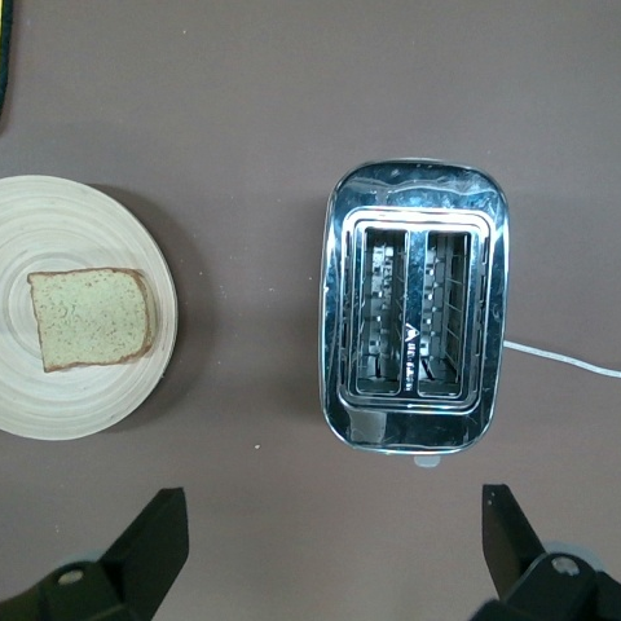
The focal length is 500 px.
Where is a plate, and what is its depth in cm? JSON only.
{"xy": [18, 225], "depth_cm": 56.6}
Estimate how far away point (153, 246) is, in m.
0.559
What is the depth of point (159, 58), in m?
0.568
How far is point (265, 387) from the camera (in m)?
0.612
